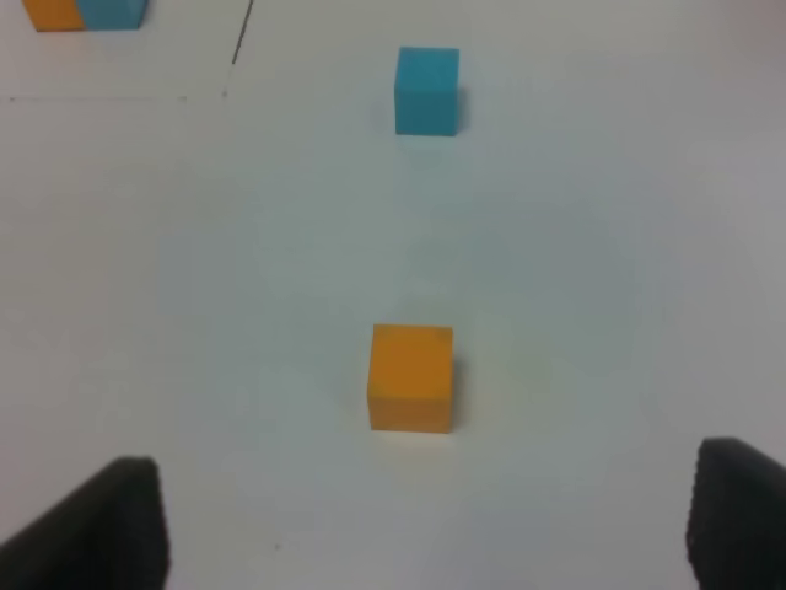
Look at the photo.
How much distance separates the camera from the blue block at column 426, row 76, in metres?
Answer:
Approximately 0.486 metres.
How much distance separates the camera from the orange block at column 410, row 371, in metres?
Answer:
Approximately 0.358 metres.
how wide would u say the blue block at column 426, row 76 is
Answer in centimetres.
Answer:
Around 4.0 centimetres, I'd say.
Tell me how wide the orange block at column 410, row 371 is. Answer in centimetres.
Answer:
It measures about 3.9 centimetres.
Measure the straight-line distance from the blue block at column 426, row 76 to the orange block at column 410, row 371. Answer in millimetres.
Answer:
roughly 220 millimetres
